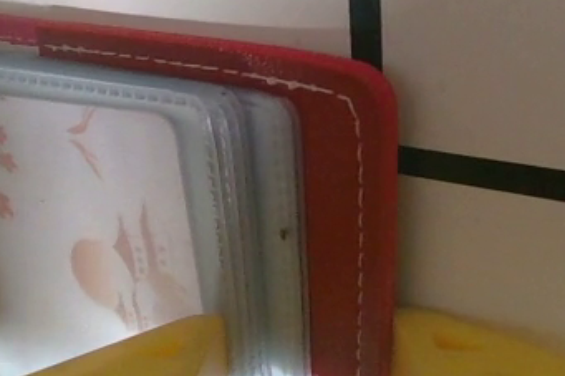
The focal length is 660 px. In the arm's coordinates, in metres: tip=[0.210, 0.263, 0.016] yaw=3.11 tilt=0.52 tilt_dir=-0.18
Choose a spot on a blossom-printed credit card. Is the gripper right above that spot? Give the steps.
Blossom-printed credit card: pixel (62, 192)
Spot straight below the gripper: (305, 346)
Error right in the image: about -0.039 m
Error up in the image: about 0.018 m
Image right, in the arm's axes = (cos(yaw), sin(yaw)) = (cos(3.11), sin(3.11)) = (-1.000, 0.032)
Image up, in the arm's axes = (-sin(yaw), cos(yaw)) = (-0.032, -1.000)
Move = error right * image right + error up * image up = -0.039 * (-1.000, 0.032) + 0.018 * (-0.032, -1.000) = (0.038, -0.019) m
New position = tip + move = (0.210, 0.263) + (0.038, -0.019) = (0.248, 0.244) m
Length of the move = sqrt(0.038^2 + (-0.019)^2) = 0.042 m
Lined up (within 0.02 m)? 0.042 >= 0.02, so no
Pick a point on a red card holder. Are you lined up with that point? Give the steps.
Red card holder: pixel (345, 101)
Spot straight below the gripper: (305, 346)
Error right in the image: about 0.006 m
Error up in the image: about 0.038 m
Image right, in the arm's axes = (cos(yaw), sin(yaw)) = (cos(3.11), sin(3.11)) = (-1.000, 0.032)
Image up, in the arm's axes = (-sin(yaw), cos(yaw)) = (-0.032, -1.000)
Move = error right * image right + error up * image up = 0.006 * (-1.000, 0.032) + 0.038 * (-0.032, -1.000) = (-0.007, -0.038) m
New position = tip + move = (0.210, 0.263) + (-0.007, -0.038) = (0.203, 0.225) m
Length of the move = sqrt((-0.007)^2 + (-0.038)^2) = 0.039 m
Lined up (within 0.02 m)? 0.039 >= 0.02, so no
